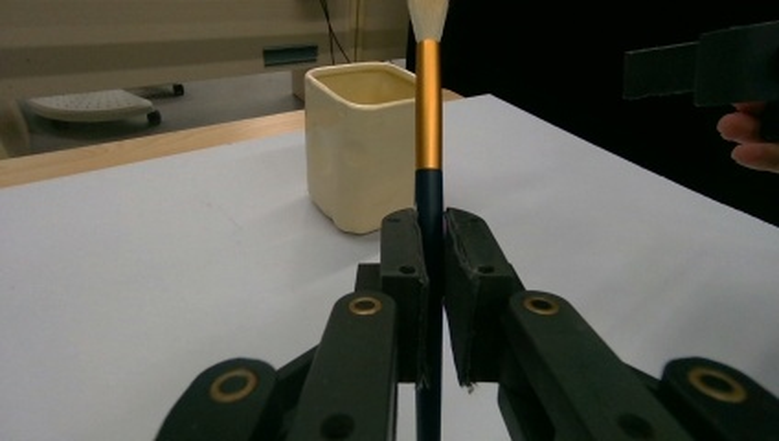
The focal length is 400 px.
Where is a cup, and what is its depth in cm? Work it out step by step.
Position in the image: (361, 94)
Edges: (360, 63), (360, 232)
Size in pixels = 232 - 63 = 169 px
True size ~ 13.3 cm
Depth = focal length * true size / size in pixels = 400 * 13.3 / 169 = 31.5 cm
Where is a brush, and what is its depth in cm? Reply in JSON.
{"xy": [430, 164], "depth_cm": 9.6}
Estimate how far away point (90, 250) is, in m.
0.277
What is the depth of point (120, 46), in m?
1.158
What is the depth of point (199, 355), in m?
0.222
